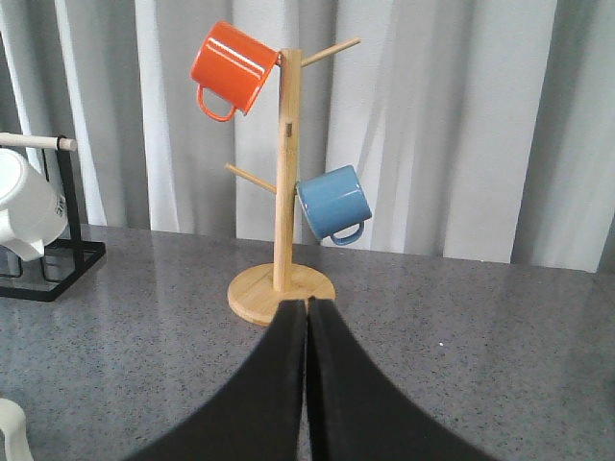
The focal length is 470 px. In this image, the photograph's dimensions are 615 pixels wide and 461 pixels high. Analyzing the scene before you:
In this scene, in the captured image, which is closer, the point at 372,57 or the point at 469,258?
the point at 372,57

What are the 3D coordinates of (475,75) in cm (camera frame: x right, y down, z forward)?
(20.5, -18.1, 59.1)

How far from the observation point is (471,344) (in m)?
0.514

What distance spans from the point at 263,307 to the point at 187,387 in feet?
0.426

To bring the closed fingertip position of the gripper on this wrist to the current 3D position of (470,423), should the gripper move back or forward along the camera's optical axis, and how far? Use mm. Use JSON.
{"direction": "forward", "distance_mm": 297}

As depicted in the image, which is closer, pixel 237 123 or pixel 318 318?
pixel 318 318

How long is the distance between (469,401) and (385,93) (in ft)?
1.234

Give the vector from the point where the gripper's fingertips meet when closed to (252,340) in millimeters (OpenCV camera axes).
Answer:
(-63, 96, 385)

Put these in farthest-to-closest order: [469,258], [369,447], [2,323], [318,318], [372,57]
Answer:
[469,258], [372,57], [2,323], [318,318], [369,447]

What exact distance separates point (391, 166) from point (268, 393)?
60.3cm

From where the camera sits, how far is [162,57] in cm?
63.2

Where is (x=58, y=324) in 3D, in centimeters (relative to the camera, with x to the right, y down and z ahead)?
(-27.3, 11.2, 51.3)

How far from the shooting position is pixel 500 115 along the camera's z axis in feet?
1.979

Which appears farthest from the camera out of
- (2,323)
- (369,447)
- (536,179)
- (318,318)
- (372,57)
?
(536,179)

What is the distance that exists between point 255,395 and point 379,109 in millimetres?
581

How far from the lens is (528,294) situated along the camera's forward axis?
61.4 cm

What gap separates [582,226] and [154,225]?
628 millimetres

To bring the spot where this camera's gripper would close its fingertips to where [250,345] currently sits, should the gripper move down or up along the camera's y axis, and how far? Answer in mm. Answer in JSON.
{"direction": "down", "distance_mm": 99}

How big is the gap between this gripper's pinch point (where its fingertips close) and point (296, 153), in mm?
409

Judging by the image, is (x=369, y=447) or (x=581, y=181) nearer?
(x=369, y=447)

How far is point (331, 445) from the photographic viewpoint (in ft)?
0.197

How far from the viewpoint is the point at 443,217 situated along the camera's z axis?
68.9 cm

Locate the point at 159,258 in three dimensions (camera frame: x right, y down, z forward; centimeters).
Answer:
(-21.0, 5.3, 65.5)

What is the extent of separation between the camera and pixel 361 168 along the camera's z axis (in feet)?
2.164

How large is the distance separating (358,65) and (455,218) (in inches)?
9.99

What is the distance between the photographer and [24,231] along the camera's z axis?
504 millimetres

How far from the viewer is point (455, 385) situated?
454 mm
